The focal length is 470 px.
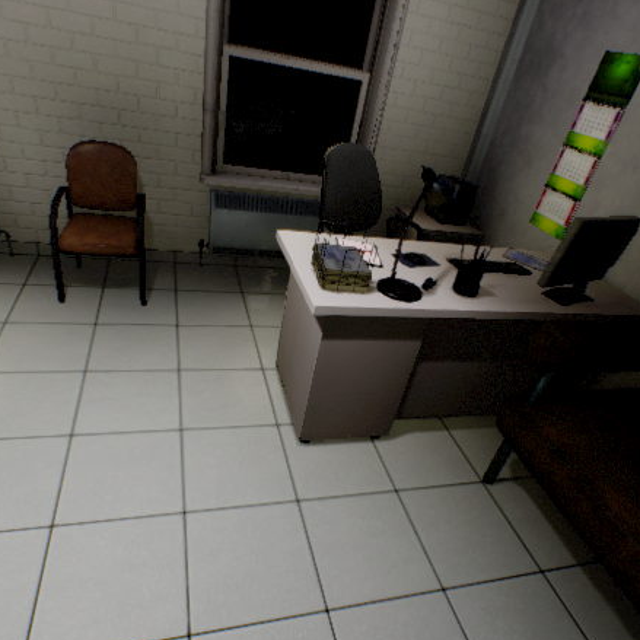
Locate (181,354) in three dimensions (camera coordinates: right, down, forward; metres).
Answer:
(-0.86, 0.23, 2.87)

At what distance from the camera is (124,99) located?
329 cm

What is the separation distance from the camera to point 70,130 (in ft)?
10.8

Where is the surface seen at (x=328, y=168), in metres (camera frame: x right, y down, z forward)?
(0.05, -0.98, 3.14)

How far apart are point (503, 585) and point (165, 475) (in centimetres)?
155

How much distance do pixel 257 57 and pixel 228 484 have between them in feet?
9.68

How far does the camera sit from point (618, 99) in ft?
9.13

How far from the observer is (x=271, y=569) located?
1.77m

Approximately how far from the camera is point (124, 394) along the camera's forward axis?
2.48 meters

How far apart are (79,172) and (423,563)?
3.16 metres

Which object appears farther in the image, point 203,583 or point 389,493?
point 389,493

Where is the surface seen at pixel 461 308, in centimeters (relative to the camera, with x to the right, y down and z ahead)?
(63, -4, 210)

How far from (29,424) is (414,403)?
6.28ft

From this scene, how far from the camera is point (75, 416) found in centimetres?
228

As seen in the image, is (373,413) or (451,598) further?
(373,413)

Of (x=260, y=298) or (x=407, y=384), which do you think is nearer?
(x=407, y=384)

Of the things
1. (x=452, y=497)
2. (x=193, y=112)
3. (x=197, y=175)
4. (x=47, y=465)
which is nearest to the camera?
(x=47, y=465)

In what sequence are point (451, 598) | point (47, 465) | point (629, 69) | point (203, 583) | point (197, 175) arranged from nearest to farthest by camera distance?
point (203, 583)
point (451, 598)
point (47, 465)
point (629, 69)
point (197, 175)

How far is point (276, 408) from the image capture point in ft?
8.52

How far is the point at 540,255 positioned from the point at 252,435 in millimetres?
2088

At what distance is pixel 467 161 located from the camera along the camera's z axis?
4.16 metres

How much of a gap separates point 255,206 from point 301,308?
173 cm

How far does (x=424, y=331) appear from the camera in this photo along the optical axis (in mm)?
2171
